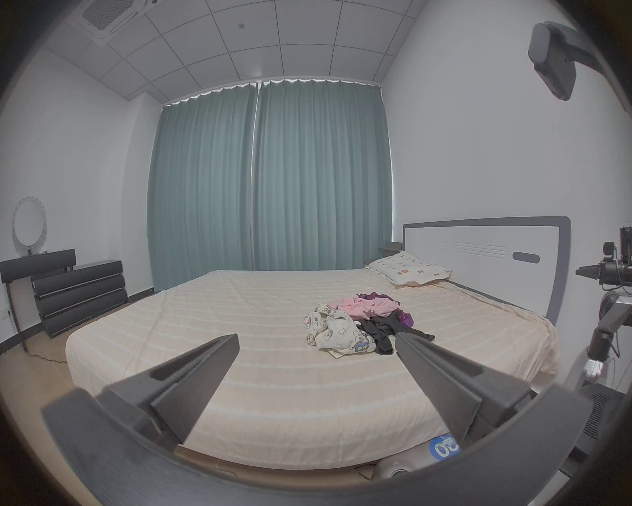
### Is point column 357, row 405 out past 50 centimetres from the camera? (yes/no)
no

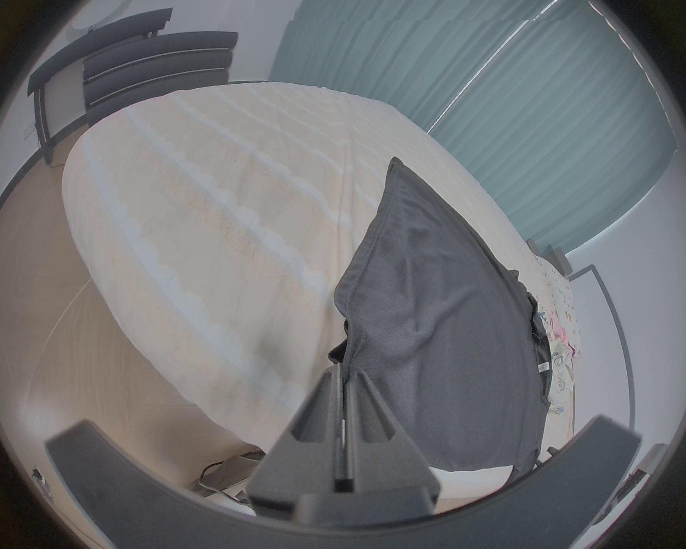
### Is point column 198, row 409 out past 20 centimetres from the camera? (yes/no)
no

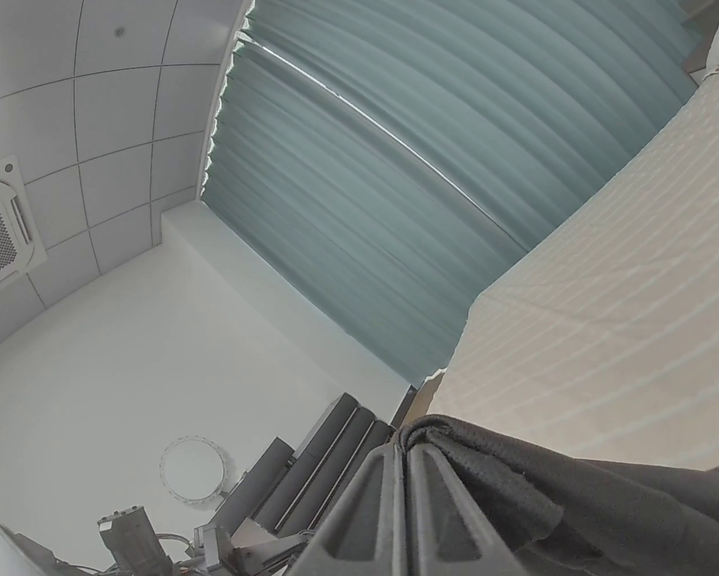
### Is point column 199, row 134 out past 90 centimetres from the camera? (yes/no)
yes

